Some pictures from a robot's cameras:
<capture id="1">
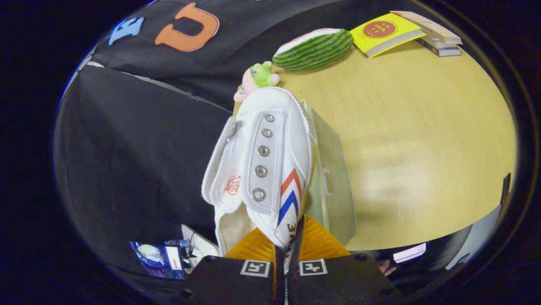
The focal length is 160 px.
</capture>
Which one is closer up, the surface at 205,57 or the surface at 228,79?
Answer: surface at 205,57
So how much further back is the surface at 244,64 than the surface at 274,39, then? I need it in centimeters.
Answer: 10.1
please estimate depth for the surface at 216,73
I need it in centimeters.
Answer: 47.8
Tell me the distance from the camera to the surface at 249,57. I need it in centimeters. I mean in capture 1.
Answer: 42.1
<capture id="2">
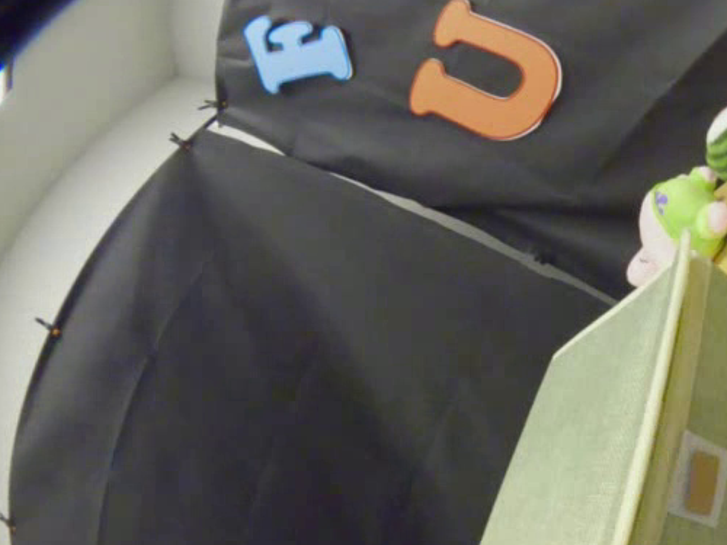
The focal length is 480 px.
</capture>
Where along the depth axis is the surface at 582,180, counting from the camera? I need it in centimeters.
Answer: 90.4
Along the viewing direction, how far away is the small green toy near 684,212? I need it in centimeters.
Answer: 50.7
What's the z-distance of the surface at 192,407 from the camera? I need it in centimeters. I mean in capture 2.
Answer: 109.9
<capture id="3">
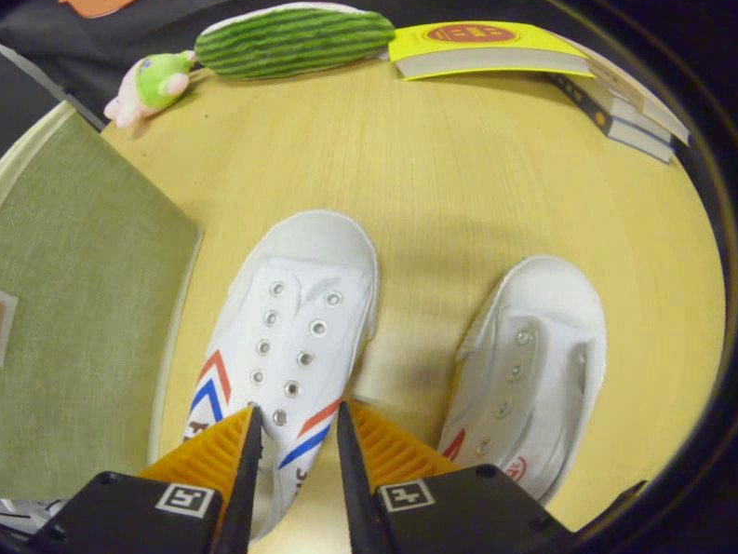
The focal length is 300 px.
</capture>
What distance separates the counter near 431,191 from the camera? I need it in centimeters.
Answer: 22.4
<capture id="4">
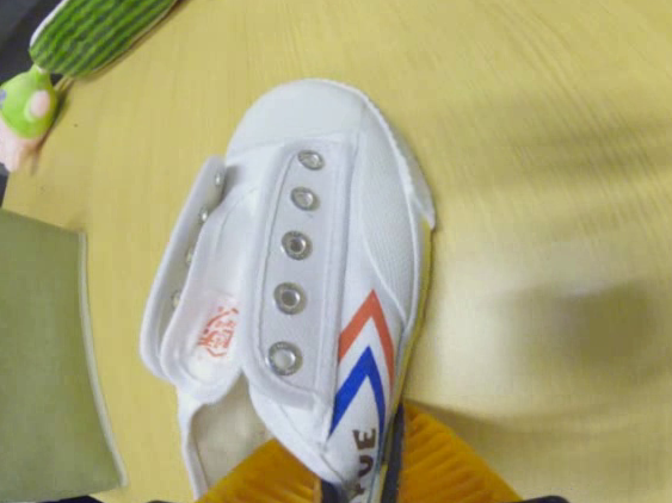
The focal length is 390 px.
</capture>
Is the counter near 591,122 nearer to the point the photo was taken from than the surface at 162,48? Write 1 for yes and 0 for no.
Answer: 1
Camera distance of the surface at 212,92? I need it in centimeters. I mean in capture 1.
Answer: 54.8
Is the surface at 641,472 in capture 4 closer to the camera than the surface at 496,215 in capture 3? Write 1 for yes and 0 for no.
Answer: 1
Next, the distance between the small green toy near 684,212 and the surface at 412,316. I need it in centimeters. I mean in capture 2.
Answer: 71.1
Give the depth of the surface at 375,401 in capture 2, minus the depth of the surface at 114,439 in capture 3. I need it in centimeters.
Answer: 94.2
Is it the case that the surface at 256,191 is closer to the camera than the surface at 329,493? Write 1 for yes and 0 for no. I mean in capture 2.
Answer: 0
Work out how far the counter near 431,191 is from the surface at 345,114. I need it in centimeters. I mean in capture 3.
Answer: 15.3
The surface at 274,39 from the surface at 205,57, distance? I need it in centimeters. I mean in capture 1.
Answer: 23.3
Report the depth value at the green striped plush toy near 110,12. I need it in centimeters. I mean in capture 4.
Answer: 32.4
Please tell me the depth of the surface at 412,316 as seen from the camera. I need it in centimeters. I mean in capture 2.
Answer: 112.4
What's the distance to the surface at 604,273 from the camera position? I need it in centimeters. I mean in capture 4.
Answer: 12.6
